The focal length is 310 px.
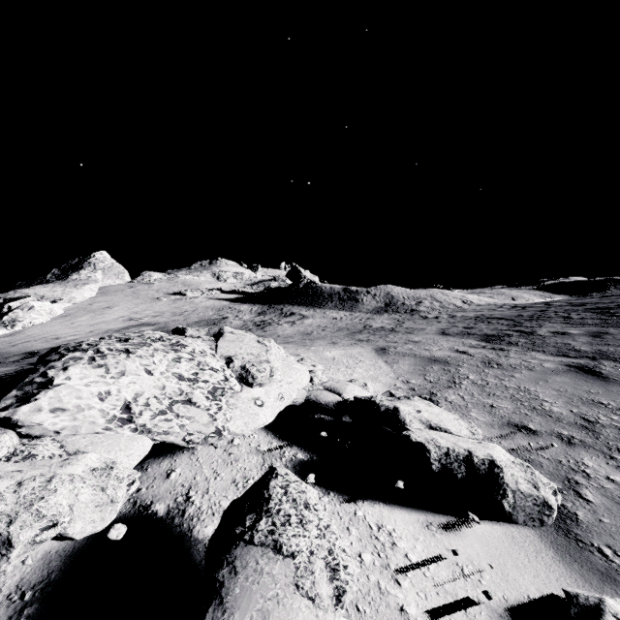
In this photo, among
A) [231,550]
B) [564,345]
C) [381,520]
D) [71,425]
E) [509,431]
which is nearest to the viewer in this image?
[231,550]

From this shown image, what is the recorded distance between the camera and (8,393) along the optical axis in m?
1.79

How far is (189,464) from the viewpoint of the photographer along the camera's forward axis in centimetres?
262

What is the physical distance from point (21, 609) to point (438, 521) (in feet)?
8.24

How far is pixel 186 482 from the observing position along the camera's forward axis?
2.42m

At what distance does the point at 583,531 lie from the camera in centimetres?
233

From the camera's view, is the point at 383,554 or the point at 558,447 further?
the point at 558,447

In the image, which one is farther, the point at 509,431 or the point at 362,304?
the point at 362,304

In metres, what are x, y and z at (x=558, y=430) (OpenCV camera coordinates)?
(2.96, 1.44, 3.70)

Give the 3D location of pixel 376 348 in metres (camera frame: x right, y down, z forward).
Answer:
(1.84, 1.06, 8.62)

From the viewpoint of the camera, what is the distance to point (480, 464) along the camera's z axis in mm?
2480

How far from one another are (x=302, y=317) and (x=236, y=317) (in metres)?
6.42

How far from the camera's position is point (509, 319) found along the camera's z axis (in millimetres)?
13828

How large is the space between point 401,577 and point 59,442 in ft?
6.87

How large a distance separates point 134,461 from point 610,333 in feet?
35.6

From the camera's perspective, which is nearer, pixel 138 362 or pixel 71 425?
pixel 71 425

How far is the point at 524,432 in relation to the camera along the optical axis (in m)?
3.64

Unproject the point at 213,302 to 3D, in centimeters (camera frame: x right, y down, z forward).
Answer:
(-1113, -84, 3578)

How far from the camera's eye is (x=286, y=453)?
290cm

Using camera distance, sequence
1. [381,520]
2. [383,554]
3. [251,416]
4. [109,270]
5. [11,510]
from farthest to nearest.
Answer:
[109,270] → [251,416] → [381,520] → [383,554] → [11,510]

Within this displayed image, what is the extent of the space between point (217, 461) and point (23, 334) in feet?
81.7

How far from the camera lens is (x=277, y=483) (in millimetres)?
1914

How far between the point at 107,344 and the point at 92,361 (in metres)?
0.36
